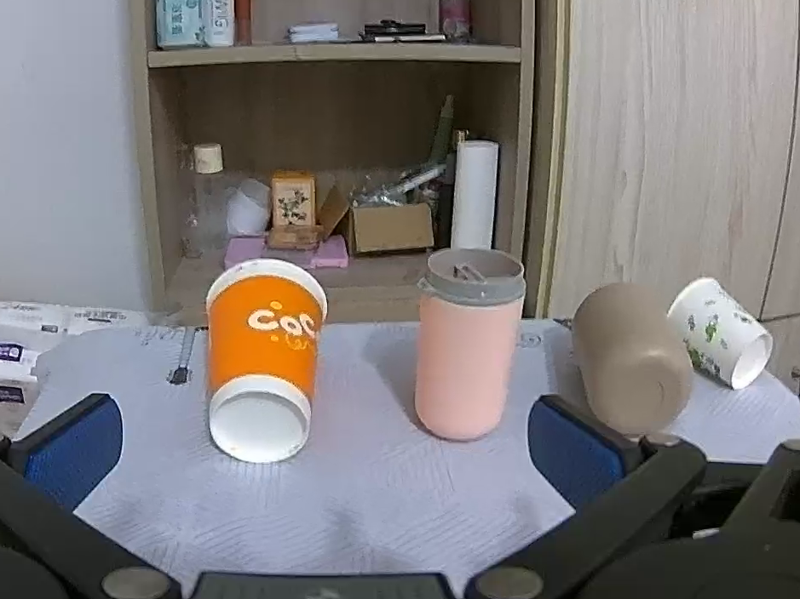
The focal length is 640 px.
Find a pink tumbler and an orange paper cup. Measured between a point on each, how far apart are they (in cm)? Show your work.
Pink tumbler: pixel (473, 289), depth ≈ 33.9 cm
Orange paper cup: pixel (265, 308), depth ≈ 40.8 cm
Offset across the image ≈ 12.0 cm
Depth offset = 40.8 - 33.9 = 6.9 cm
Distance = √(offset across the image² + depth offset²) = √(12.0² + 6.9²) = 13.8 cm
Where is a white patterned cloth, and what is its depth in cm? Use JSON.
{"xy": [374, 497], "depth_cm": 33.6}
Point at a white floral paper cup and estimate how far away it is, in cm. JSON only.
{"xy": [728, 346], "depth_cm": 40.5}
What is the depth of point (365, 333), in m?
0.523
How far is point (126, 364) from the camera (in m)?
0.469
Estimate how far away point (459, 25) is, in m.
0.921
